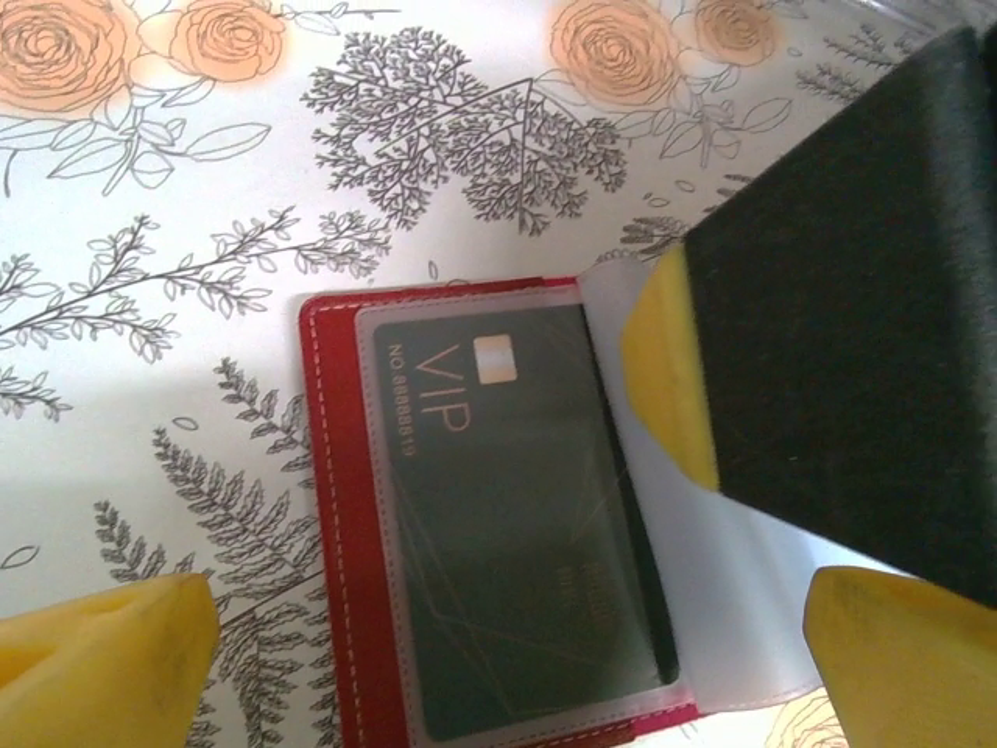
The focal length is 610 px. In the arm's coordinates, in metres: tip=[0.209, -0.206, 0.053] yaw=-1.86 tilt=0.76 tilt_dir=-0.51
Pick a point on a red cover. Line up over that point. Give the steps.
Red cover: at (368, 678)
Where the gripper would land: (482, 585)
Offset right in the picture ≈ -0.022 m
Offset up in the picture ≈ -0.017 m
Picture right, in the arm's axes = (cos(yaw), sin(yaw)) = (cos(-1.86), sin(-1.86)) = (-0.285, -0.958)
Picture up, in the arm's axes = (-sin(yaw), cos(yaw)) = (0.958, -0.285)
Move = offset right · picture right + offset up · picture up = -0.022 · (-0.285, -0.958) + (-0.017) · (0.958, -0.285) = (-0.010, 0.026) m
Goal = tip + move = (0.209, -0.206) + (-0.010, 0.026) = (0.199, -0.180) m
Distance to move = √((-0.010)² + 0.026²) = 0.028 m
Already lined up (within 0.02 m)? 0.028 ≥ 0.02, so no
